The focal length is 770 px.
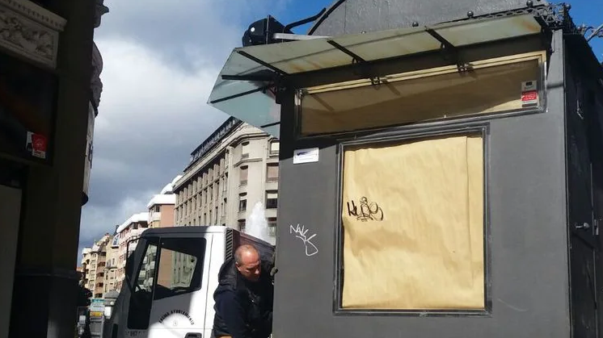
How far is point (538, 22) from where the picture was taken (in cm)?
486

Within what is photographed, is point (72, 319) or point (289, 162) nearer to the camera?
point (289, 162)

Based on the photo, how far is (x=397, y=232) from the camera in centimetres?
527

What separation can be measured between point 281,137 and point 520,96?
70.2 inches

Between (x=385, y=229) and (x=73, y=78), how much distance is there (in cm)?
542

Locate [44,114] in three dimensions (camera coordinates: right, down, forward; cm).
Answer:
(-299, -63, 888)

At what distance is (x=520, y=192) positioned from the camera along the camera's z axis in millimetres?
4823

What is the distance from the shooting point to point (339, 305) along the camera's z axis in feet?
17.4

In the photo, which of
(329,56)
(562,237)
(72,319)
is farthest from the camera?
(72,319)

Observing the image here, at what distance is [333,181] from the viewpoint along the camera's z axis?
5.52m

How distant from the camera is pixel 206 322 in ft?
30.4

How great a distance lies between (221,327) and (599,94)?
11.2 ft

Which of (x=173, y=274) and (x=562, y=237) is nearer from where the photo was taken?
(x=562, y=237)

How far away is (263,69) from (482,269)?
2311mm

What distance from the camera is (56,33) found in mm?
9144

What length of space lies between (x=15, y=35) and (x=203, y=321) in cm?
397

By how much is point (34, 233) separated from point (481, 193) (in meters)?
5.77

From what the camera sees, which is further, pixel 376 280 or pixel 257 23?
pixel 257 23

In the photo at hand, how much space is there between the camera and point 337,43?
207 inches

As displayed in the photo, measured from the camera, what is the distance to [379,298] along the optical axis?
5.18 metres

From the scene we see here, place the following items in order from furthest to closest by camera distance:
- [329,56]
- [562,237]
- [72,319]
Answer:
1. [72,319]
2. [329,56]
3. [562,237]

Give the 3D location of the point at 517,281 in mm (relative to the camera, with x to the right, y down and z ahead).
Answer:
(1327, 691, 4726)

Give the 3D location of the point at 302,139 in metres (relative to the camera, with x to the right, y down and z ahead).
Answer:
(0.01, -0.22, 5.75)
